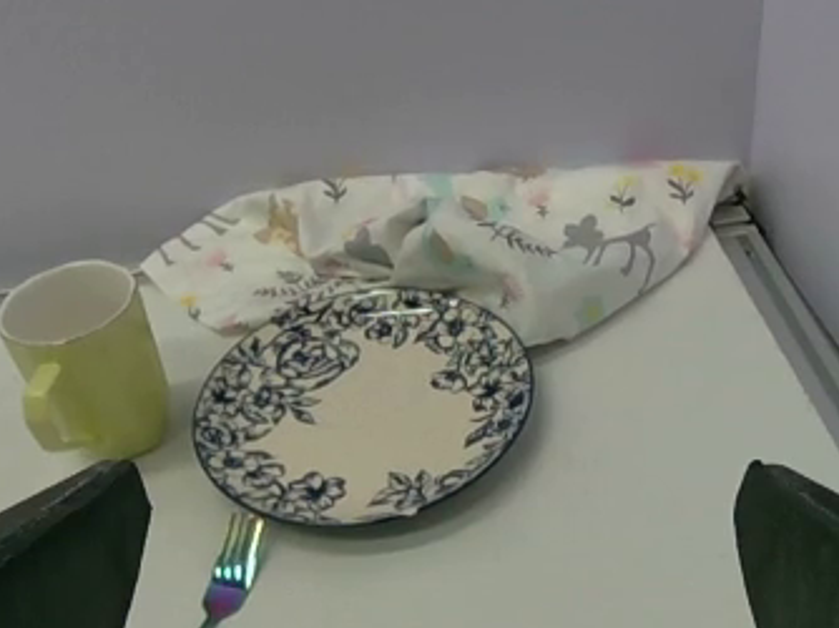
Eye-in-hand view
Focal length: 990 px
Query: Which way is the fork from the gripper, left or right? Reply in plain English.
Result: The fork lies to the gripper's left.
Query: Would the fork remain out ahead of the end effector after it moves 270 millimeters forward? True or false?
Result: False.
